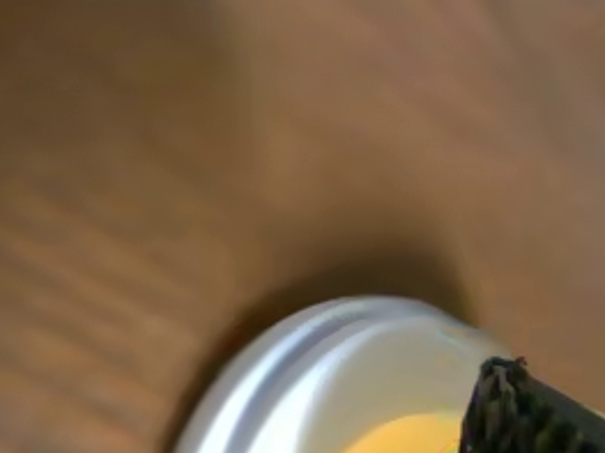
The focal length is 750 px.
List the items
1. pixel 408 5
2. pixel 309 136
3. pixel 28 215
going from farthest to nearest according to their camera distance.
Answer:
1. pixel 408 5
2. pixel 309 136
3. pixel 28 215

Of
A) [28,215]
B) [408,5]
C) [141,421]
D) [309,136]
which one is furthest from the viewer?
[408,5]

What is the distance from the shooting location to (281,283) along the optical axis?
264 mm

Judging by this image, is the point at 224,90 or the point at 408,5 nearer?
the point at 224,90

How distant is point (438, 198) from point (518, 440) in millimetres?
228

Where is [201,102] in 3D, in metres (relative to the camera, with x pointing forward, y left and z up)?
(0.243, 0.034, 0.041)

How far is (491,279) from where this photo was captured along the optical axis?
33.7 centimetres

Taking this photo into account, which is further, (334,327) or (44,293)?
(334,327)

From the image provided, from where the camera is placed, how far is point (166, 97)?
23.4cm

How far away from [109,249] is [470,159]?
6.76 inches

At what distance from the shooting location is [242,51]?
0.834 feet

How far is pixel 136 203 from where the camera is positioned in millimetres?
227

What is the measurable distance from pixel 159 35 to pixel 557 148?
21.4cm

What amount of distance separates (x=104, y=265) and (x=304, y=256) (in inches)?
3.08

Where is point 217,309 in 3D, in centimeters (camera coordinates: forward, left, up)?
(24.6, 2.8, -2.7)

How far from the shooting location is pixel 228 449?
8.39 inches

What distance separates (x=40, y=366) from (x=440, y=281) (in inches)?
6.67

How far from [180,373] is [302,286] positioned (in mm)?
56

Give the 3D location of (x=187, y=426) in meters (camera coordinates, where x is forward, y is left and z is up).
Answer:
(0.224, 0.035, -0.059)

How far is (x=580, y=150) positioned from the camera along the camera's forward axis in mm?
385

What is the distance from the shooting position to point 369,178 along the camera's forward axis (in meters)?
0.29

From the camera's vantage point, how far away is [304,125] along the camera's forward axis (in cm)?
27.2

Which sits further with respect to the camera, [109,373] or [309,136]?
[309,136]
